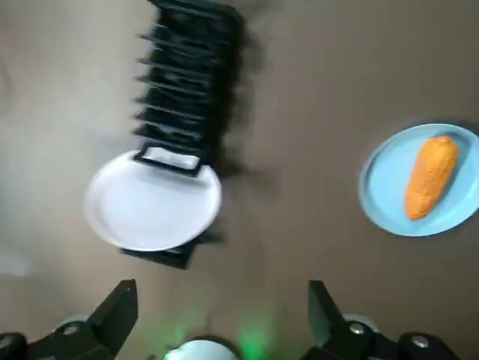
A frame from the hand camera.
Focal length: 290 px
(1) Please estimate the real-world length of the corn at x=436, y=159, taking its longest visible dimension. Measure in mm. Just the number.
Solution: 132
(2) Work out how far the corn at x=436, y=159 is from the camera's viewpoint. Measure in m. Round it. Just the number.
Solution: 0.40
